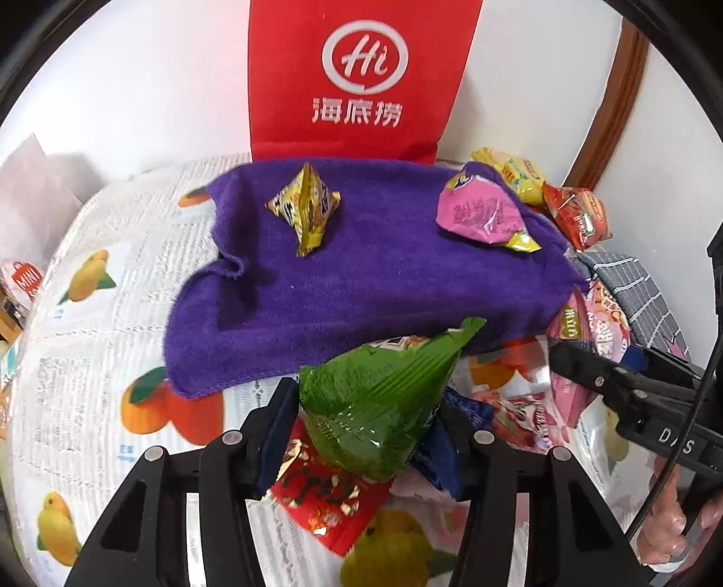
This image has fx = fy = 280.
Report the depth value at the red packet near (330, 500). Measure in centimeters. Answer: About 11.3 cm.
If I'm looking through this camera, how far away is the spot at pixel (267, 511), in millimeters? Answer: About 117 mm.
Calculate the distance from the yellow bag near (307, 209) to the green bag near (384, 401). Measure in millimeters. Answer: About 160 mm.
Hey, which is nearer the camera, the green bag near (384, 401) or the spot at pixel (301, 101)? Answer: The green bag near (384, 401).
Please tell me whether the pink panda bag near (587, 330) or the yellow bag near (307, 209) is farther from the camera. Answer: The yellow bag.
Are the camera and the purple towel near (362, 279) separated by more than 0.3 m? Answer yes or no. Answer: No.
